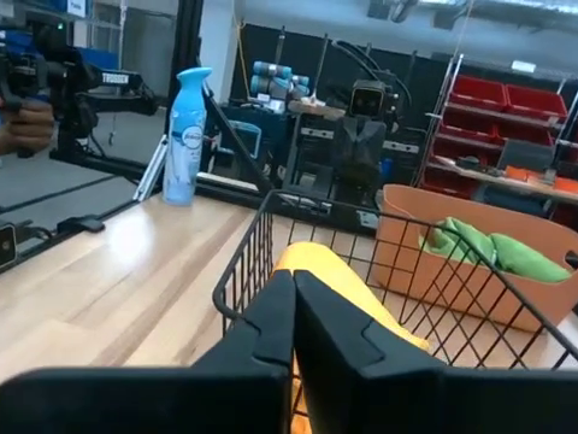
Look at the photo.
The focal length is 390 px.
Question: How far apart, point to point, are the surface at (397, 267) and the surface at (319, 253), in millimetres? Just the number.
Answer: 174

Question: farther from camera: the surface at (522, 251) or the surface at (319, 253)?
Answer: surface at (522, 251)

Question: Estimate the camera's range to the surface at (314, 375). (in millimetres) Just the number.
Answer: 79

